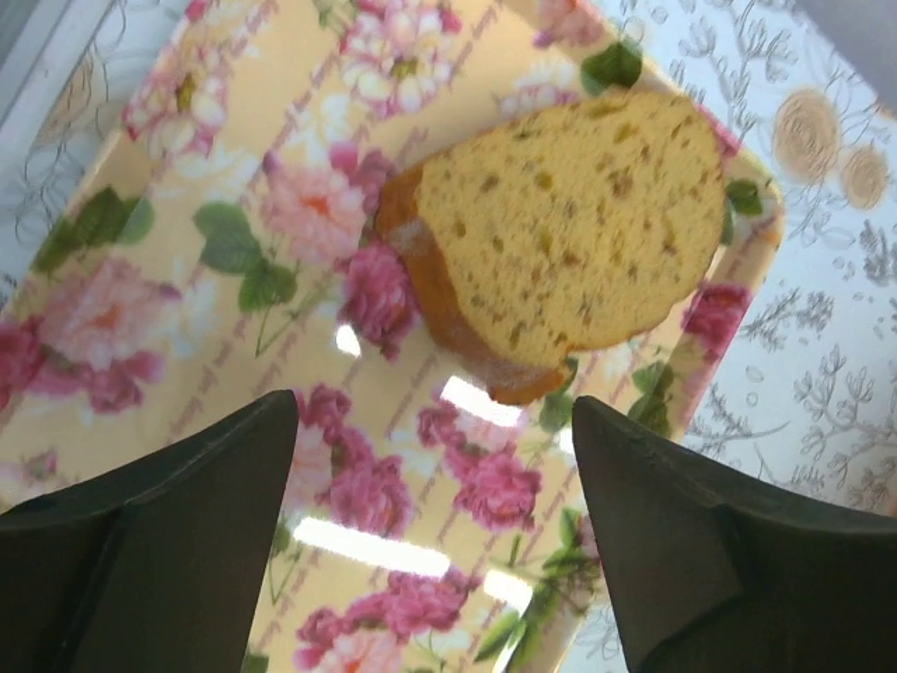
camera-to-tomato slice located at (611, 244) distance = Not found
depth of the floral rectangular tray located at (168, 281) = 16.2cm
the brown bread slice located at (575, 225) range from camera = 17.2cm
